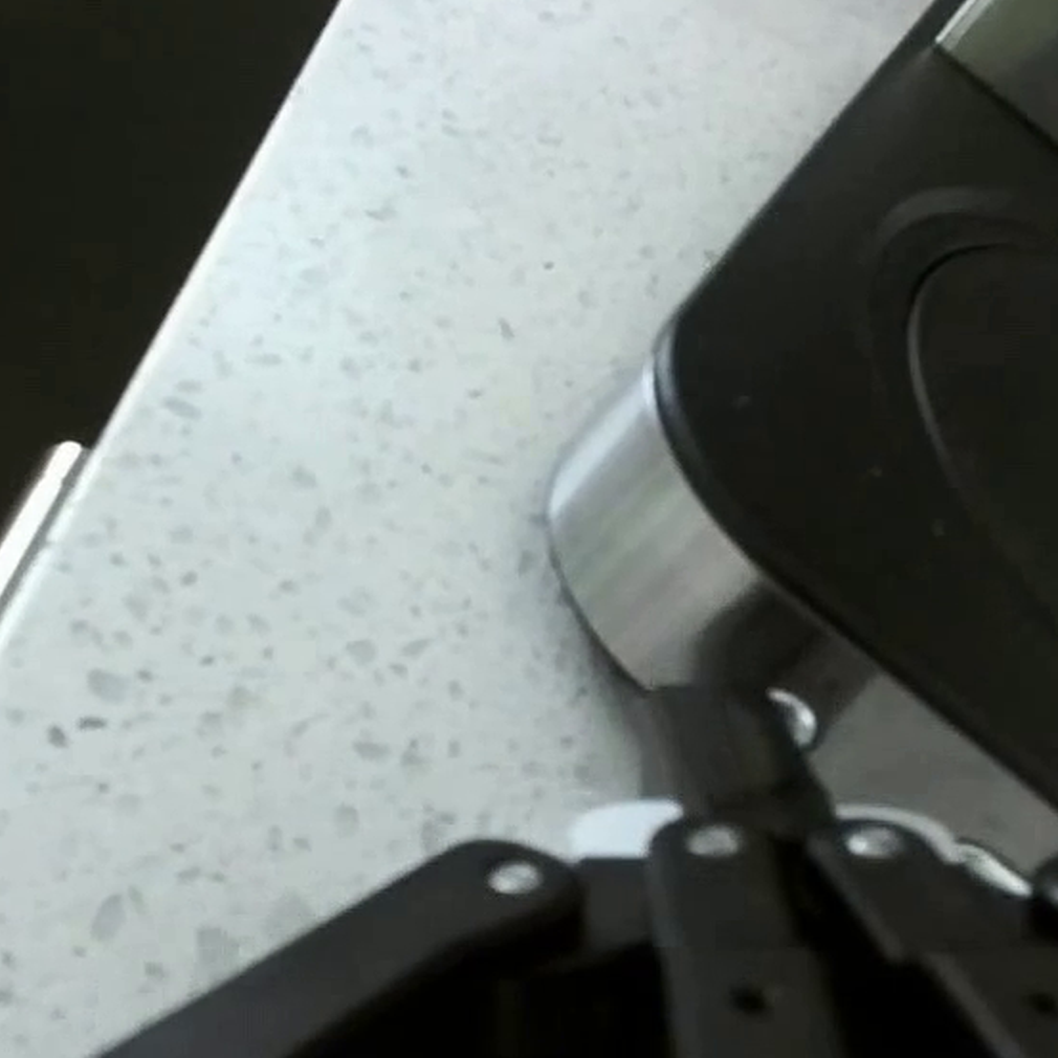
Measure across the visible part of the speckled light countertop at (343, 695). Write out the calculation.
True size ~ 7.2 cm
Edge pixels: (44, 514), (565, 829)
Size in pixels = sqrt((565 - 44)**2 + (829 - 514)**2) = 609 px
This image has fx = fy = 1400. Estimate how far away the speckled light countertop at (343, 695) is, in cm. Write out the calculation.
Depth = focal length * true size / size in pixels = 1400 * 7.2 / 609 = 16.6 cm
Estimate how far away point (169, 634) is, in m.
0.160
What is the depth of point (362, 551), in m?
0.181
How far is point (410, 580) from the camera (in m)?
0.182
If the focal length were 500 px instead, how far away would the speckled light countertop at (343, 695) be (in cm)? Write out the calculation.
Depth = focal length * true size / size in pixels = 500 * 7.2 / 609 = 5.9 cm
